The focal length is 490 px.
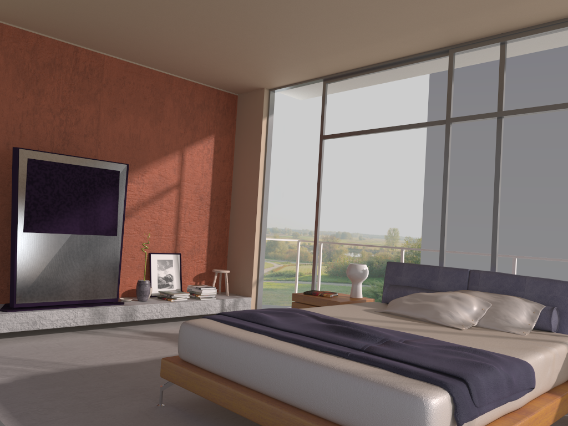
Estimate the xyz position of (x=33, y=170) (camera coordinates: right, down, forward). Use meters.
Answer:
(-2.49, -0.43, 4.88)

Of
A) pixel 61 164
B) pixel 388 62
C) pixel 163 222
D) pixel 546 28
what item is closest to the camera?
pixel 546 28

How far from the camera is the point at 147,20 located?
188 inches

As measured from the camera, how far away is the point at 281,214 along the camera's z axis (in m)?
23.8

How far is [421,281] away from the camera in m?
4.53

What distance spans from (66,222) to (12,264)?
651 millimetres

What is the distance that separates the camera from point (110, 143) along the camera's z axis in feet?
19.2

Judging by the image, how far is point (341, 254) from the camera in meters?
24.0

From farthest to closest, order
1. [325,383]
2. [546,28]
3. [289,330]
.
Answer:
[546,28] → [289,330] → [325,383]

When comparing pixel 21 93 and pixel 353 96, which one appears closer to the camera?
pixel 21 93

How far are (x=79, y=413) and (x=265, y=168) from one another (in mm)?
4339

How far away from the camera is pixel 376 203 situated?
24.2 m

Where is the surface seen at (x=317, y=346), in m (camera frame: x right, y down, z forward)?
(0.18, 0.71, 2.60)

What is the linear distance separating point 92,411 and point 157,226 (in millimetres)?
3455

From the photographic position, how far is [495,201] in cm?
458

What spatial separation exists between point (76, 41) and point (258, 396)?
4607 mm

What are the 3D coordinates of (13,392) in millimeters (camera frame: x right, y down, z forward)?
(-1813, 1204, 3291)

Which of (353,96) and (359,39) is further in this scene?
(353,96)

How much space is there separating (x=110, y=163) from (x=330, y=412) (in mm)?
4112

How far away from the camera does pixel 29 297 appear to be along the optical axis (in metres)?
4.80

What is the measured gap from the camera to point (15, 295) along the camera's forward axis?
4723mm

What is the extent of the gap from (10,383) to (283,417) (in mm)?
2215

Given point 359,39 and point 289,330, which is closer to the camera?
point 289,330
